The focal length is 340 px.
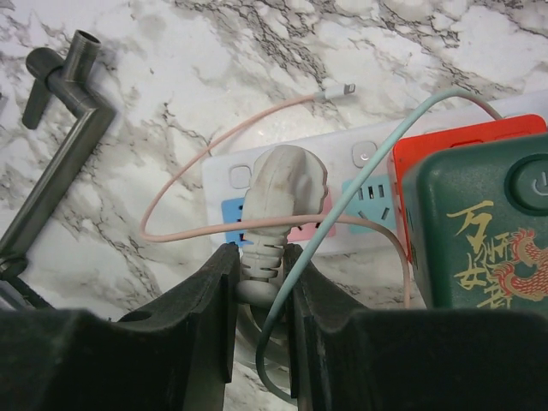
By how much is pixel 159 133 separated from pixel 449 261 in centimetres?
25.5

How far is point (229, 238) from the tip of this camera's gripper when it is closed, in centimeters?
9.6

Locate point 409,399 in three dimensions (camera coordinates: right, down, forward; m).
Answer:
(0.011, 0.016, 0.028)

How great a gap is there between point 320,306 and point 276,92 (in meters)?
0.210

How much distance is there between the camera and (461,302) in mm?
91

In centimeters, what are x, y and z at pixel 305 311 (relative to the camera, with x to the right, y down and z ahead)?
(0.7, 2.3, 7.6)

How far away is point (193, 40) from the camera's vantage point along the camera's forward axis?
27.7 cm

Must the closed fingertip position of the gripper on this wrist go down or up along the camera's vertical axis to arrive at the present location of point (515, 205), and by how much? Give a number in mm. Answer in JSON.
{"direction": "up", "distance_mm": 20}

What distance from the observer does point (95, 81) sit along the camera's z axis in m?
0.304

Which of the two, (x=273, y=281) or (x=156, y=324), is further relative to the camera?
(x=273, y=281)

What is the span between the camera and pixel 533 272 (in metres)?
0.085

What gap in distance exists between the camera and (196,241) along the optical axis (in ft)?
0.902

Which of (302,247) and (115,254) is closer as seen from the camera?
(302,247)

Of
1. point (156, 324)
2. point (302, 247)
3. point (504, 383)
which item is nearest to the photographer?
point (504, 383)

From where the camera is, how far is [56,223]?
31.6cm

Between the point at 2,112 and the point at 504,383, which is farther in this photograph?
the point at 2,112

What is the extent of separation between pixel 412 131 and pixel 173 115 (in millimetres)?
189

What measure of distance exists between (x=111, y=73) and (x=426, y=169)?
0.988 ft

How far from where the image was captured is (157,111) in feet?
0.937

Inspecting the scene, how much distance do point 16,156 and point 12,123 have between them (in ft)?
0.108

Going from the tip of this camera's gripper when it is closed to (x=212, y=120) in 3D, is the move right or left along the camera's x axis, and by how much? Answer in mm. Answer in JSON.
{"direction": "left", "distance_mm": 45}

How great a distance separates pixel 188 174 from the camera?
277 millimetres

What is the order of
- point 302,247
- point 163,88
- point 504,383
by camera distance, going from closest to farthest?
point 504,383 → point 302,247 → point 163,88

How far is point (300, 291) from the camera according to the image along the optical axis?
0.298 feet

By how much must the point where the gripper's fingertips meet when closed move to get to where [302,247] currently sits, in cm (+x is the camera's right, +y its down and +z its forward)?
(2.3, 0.6, 7.2)

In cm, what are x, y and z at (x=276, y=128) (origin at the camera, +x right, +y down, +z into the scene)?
(0.1, -6.0, 25.7)

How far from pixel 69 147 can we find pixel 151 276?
0.424 feet
